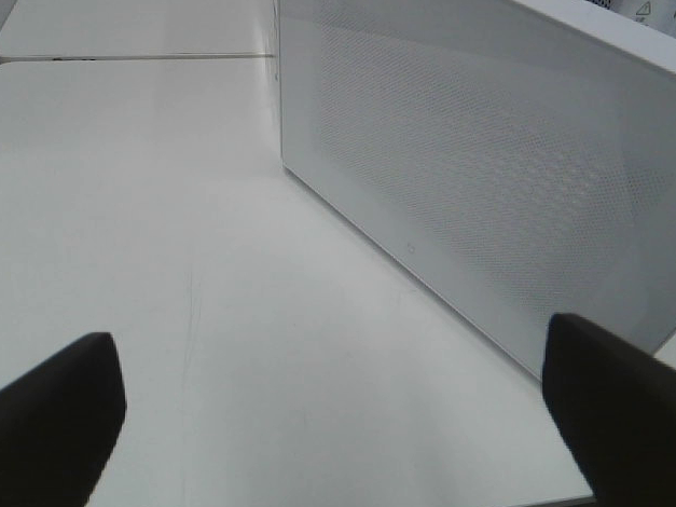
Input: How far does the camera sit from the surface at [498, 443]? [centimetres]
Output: about 37.7 cm
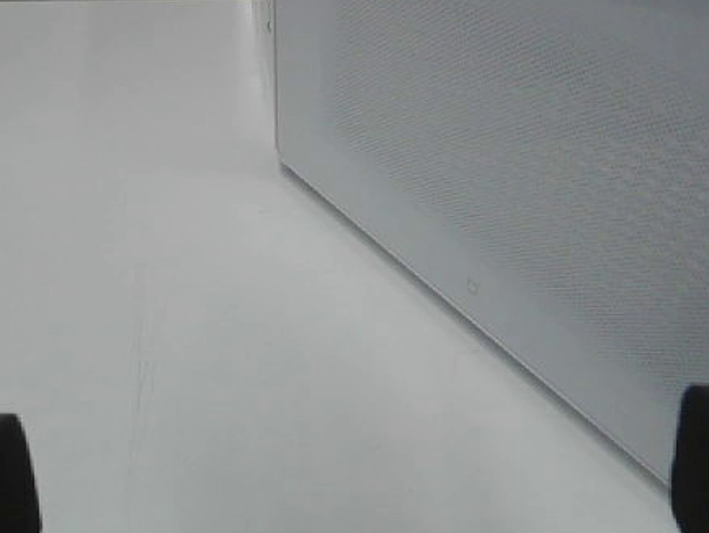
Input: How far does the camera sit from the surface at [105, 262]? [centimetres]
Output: about 49.0 cm
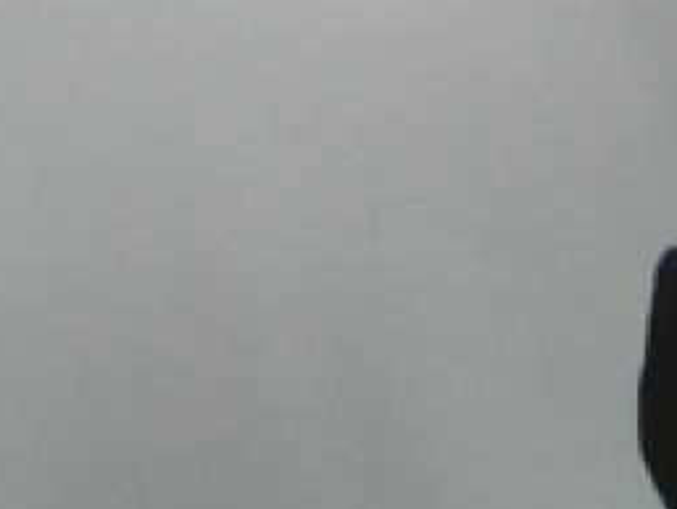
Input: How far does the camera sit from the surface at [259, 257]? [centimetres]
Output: about 43.6 cm
